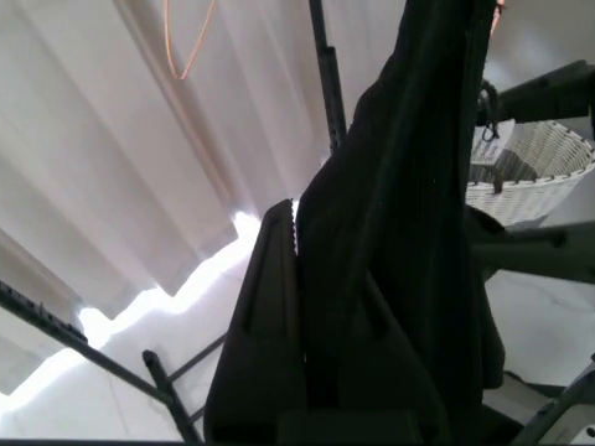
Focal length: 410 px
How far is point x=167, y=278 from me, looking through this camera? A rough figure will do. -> 1.3 m
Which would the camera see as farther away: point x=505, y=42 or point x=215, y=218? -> point x=505, y=42
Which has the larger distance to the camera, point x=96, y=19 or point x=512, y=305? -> point x=512, y=305
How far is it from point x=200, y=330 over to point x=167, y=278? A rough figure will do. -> 0.2 m
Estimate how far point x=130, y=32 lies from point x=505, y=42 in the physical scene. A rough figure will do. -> 1.4 m
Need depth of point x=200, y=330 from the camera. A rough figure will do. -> 1.3 m
